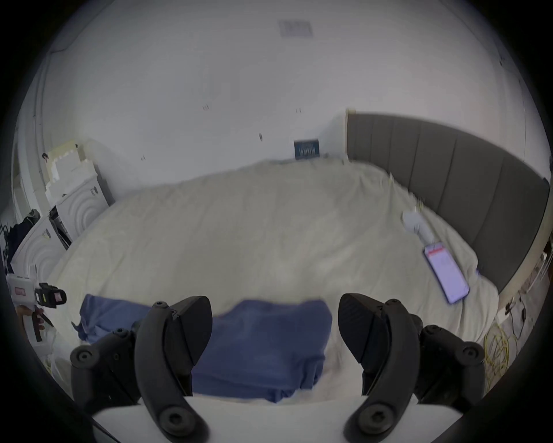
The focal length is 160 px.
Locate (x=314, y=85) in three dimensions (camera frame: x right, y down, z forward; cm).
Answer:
(24.8, -90.4, 82.0)

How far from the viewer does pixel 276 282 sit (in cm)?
32.1

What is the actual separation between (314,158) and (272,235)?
763 millimetres

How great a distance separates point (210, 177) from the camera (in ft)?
3.120

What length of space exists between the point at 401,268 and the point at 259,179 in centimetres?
68.2

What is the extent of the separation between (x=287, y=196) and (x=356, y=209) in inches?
9.66

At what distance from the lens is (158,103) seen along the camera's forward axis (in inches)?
30.26

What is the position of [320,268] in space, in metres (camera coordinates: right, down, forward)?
(0.093, 0.100, 0.334)

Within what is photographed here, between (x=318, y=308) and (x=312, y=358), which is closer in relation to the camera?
(x=312, y=358)

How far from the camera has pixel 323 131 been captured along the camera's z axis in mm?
1010

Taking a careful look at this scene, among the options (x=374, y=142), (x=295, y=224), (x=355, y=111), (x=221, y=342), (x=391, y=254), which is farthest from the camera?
(x=355, y=111)

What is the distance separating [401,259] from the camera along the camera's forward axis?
0.307 metres

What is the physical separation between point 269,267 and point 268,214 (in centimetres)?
20.1

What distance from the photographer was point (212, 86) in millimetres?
778

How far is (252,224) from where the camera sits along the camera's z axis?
1.570 ft

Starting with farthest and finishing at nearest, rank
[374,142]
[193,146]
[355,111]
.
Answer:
[193,146], [355,111], [374,142]

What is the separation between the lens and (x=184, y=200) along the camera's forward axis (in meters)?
0.710

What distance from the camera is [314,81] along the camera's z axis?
2.642 ft

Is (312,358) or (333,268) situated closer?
(312,358)

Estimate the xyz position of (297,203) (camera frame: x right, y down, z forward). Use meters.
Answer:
(0.071, -0.063, 0.542)

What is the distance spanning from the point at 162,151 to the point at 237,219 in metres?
1.036

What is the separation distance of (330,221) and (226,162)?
924mm

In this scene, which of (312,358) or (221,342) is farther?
(221,342)
